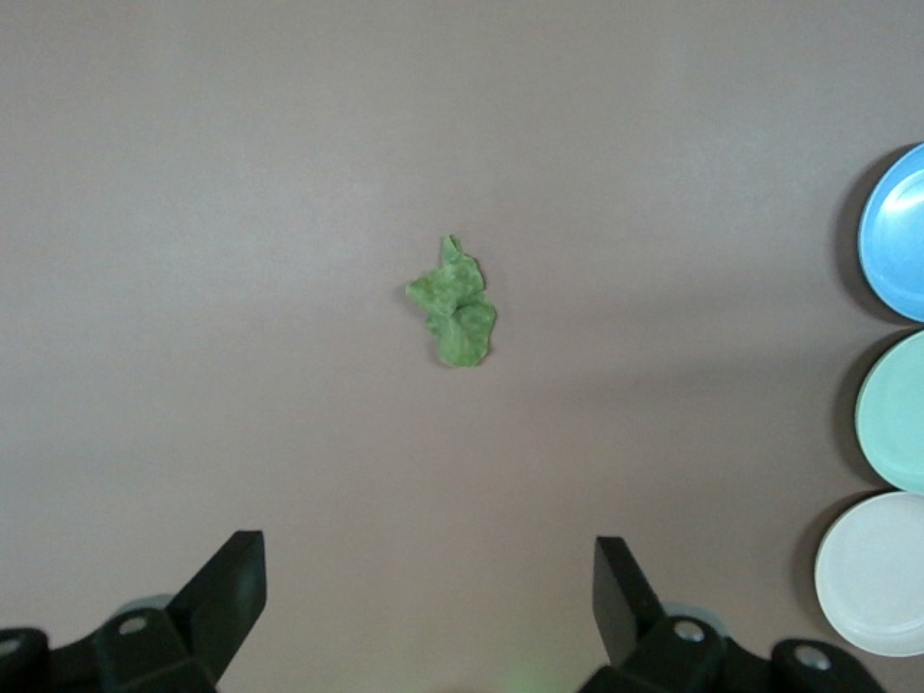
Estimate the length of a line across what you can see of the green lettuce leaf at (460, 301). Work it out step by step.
True span ≈ 6.8 cm
Edge pixels: (427, 318), (483, 290)
Span in pixels = √((483 - 427)² + (318 - 290)²) = 63 px
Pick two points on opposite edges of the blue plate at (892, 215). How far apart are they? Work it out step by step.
True span ≈ 14.8 cm
Edge pixels: (891, 166), (891, 308)
Span in pixels = 308 - 166 = 142 px
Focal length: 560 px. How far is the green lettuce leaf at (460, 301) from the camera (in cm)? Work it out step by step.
Depth = focal length × true span / span in pixels = 560 × 6.8 / 63 = 60.4 cm
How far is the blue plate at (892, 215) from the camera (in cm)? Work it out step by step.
Depth = focal length × true span / span in pixels = 560 × 14.8 / 142 = 58.4 cm
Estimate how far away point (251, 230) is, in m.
0.609
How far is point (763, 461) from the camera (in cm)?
64.9
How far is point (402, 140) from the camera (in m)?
0.595
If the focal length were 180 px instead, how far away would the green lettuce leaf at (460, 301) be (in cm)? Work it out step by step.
Depth = focal length × true span / span in pixels = 180 × 6.8 / 63 = 19.4 cm
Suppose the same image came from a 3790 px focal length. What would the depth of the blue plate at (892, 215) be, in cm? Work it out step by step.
Depth = focal length × true span / span in pixels = 3790 × 14.8 / 142 = 395.0 cm
